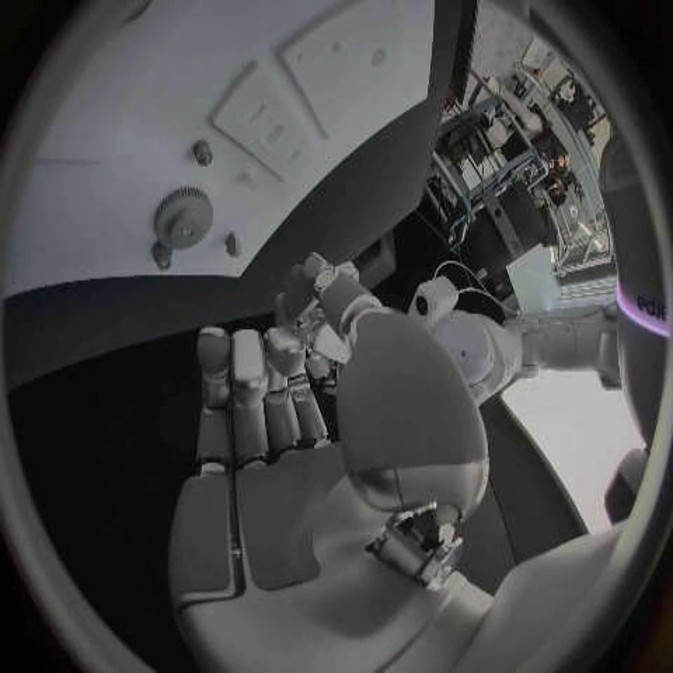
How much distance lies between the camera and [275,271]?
39.6 cm

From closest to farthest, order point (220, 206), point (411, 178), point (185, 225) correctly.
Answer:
point (185, 225), point (220, 206), point (411, 178)

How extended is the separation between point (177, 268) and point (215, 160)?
0.414 ft

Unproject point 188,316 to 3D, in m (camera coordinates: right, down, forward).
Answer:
(-0.262, -0.028, 0.288)

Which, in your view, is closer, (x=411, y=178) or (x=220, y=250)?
(x=220, y=250)

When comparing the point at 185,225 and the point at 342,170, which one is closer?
the point at 185,225

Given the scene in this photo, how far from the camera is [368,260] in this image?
3.470ft

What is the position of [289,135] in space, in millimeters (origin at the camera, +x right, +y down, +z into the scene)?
(-40, -155, 141)

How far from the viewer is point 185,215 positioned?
127mm

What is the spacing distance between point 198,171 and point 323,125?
0.419 feet

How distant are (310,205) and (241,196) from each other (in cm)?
12.8

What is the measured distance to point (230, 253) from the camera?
21.4 centimetres

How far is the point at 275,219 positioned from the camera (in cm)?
25.2

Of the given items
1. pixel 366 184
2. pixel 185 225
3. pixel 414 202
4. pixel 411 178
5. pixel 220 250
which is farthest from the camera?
pixel 414 202

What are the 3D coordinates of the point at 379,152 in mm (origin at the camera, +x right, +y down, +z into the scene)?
(77, -236, 244)

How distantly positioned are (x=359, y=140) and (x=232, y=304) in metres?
0.35

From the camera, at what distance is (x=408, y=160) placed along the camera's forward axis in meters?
0.30

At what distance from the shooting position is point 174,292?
215 millimetres

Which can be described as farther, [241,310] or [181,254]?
[241,310]

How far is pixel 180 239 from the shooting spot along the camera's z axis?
0.14 meters

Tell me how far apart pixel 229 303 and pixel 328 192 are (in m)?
0.27

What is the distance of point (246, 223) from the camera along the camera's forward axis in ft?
0.71

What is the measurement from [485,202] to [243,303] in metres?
1.30
